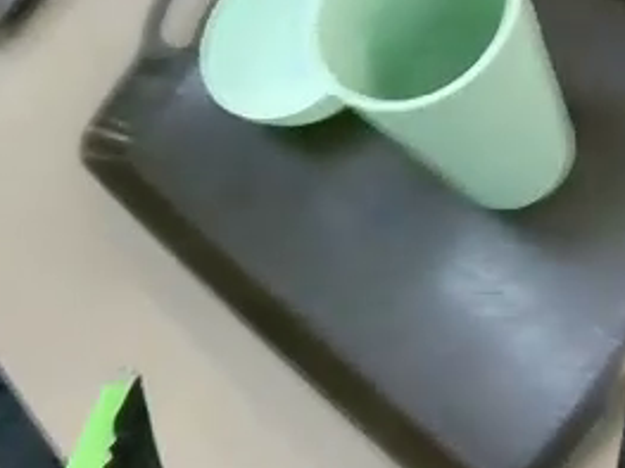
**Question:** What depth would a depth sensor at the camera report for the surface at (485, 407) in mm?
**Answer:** About 426 mm.

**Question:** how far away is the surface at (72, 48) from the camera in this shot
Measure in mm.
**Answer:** About 656 mm.

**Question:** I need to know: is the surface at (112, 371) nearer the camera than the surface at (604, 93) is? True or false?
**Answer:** False.

